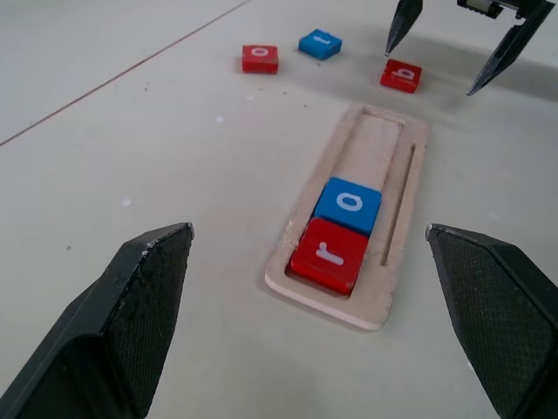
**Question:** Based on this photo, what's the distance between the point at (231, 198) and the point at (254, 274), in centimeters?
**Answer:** approximately 5.2 cm

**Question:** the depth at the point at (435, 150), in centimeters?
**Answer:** approximately 24.1 cm

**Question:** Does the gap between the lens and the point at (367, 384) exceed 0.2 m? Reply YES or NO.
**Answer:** NO

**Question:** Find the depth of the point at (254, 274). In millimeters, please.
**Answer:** approximately 169 mm

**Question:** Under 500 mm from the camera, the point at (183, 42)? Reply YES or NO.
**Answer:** YES

